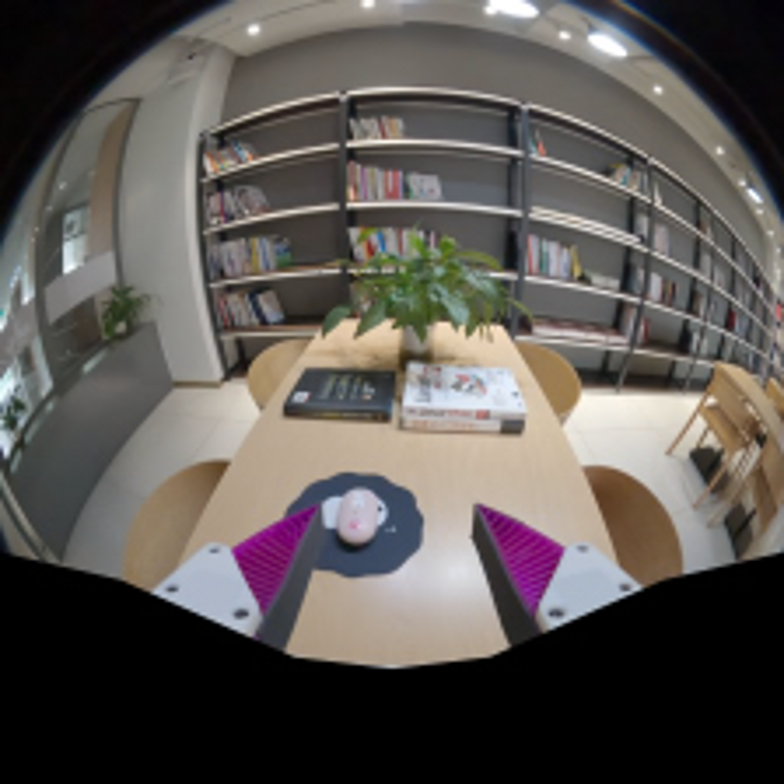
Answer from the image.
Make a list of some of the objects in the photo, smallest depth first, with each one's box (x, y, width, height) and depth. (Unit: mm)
wooden table: [182, 322, 434, 343]; 322 mm
pink computer mouse: [336, 486, 42, 60]; 422 mm
dark mouse pad: [287, 472, 137, 106]; 424 mm
white book: [399, 416, 126, 18]; 622 mm
white book: [402, 360, 126, 60]; 665 mm
black book: [284, 368, 112, 52]; 700 mm
green potted plant: [322, 234, 210, 126]; 708 mm
wooden chair: [518, 343, 63, 81]; 955 mm
wooden chair: [248, 340, 64, 70]; 1012 mm
white book: [256, 290, 28, 36]; 2100 mm

